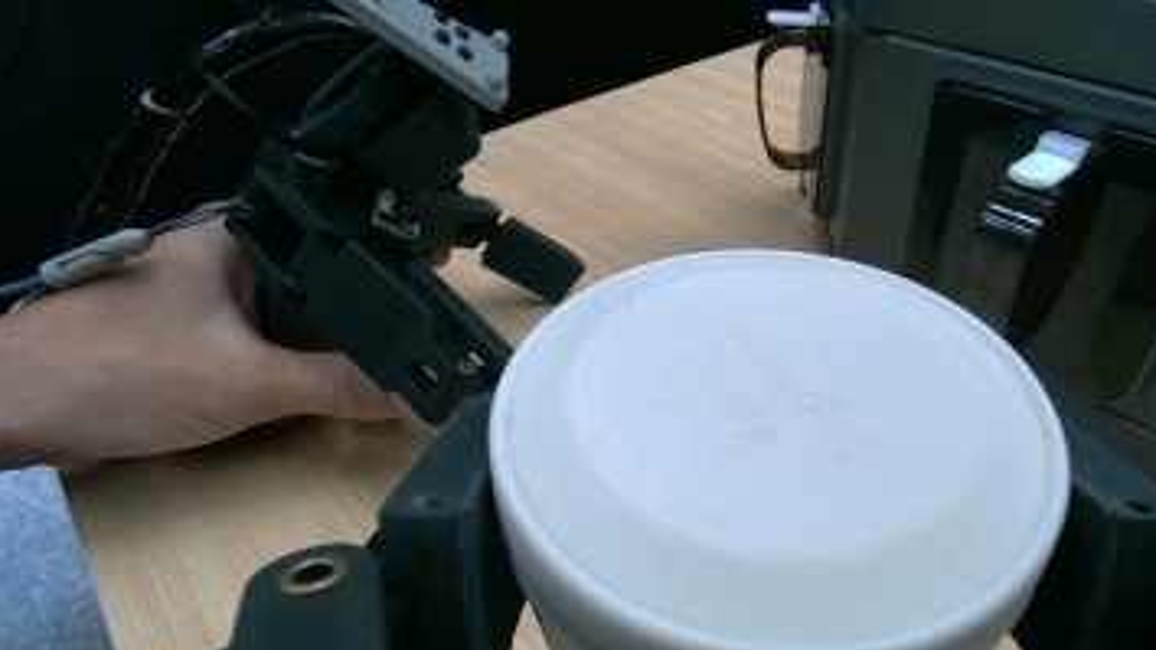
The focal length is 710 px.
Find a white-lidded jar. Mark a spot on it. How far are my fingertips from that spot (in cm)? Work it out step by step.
Where the fingertips would meet: pixel (741, 434), depth ≈ 11.2 cm
White-lidded jar: pixel (778, 491), depth ≈ 6.5 cm
Ahead = object depth - fingertip depth = 6.5 - 11.2 = -4.7 cm
Right of the fingertips ≈ 0.0 cm
Down from the fingertips ≈ 0.3 cm
Distance = √(ahead² + right² + down²) = √((-4.7)² + 0.0² + 0.3²) = 4.7 cm
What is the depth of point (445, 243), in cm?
24.9
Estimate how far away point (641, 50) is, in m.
1.294
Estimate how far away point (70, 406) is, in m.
0.185
